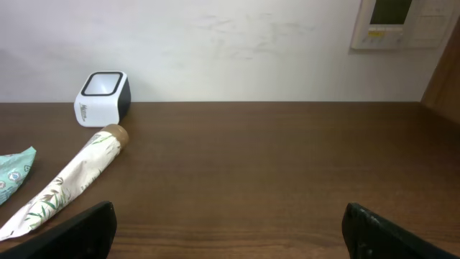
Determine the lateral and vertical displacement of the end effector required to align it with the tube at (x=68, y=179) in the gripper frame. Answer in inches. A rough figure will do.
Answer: left 9 in, down 5 in
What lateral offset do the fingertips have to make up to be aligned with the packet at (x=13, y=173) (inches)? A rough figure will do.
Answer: left 12 in
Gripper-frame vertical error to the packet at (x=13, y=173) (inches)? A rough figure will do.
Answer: down 5 in
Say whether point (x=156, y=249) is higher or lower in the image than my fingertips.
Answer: lower
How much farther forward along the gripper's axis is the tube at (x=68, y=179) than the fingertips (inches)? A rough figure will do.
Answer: 7 in
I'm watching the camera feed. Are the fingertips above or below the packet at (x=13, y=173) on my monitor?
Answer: below
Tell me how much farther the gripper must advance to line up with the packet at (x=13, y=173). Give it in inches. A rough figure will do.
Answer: 8 in
